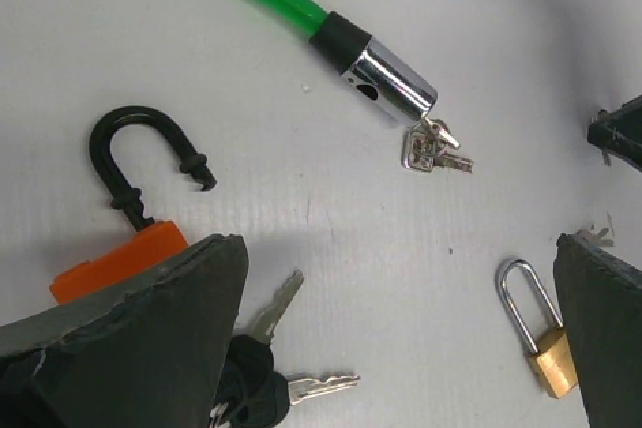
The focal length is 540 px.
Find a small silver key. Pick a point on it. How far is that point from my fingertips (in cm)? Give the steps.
Where the fingertips would meet: pixel (396, 247), depth ≈ 14.9 cm
Small silver key: pixel (303, 387), depth ≈ 21.3 cm
Forward = object depth - fingertip depth = 21.3 - 14.9 = 6.4 cm
Right of the fingertips ≈ -3.7 cm
Down from the fingertips ≈ 6.4 cm
Distance = √(forward² + right² + down²) = √(6.4² + (-3.7)² + 6.4²) = 9.8 cm
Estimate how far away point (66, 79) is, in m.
0.182
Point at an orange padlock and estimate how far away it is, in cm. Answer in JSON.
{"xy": [157, 241], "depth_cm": 17.7}
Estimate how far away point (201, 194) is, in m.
0.202
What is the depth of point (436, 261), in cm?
25.3
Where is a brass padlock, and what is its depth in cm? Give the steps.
Location: (551, 360)
Edges: (510, 262), (568, 391)
Apparent span = √((568 - 510)² + (391 - 262)²) = 141 px
True span ≈ 7.3 cm
Distance = focal length × true span / apparent span = 540 × 7.3 / 141 = 28.0 cm
